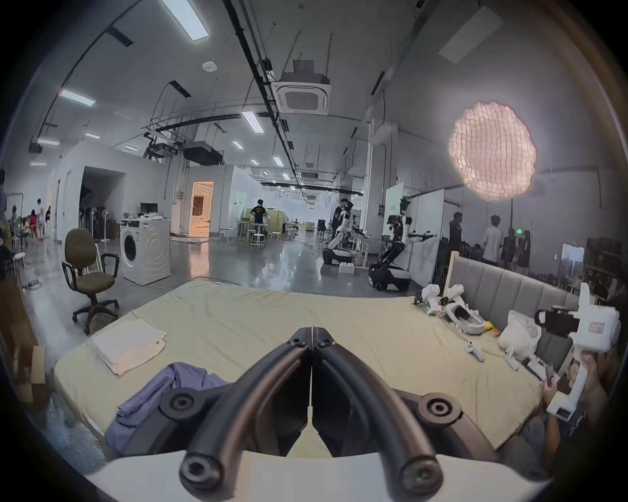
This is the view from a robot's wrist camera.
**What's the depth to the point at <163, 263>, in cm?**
200.1cm

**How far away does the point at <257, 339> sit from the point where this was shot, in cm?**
64.1cm

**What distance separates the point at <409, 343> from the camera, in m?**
0.677m

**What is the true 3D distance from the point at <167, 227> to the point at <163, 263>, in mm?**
499mm

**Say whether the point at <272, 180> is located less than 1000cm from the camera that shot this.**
Yes

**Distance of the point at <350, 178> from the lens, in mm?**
7544mm

